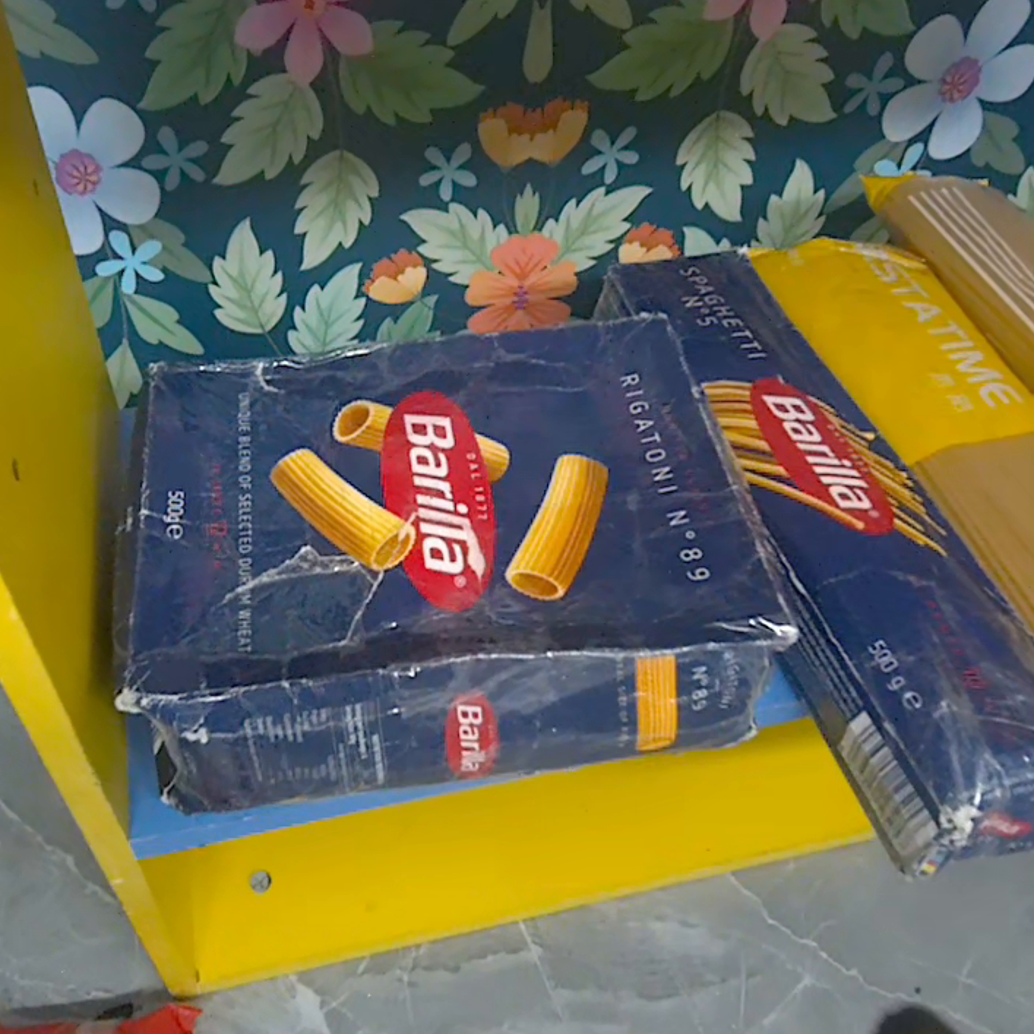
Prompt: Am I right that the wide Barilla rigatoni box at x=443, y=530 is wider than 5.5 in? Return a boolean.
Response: true

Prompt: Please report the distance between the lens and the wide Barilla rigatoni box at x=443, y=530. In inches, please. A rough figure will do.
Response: 12 in

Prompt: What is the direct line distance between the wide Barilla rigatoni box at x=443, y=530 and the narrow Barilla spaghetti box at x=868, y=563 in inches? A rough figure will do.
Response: 6 in

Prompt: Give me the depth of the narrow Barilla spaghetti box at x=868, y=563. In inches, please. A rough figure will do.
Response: 13 in

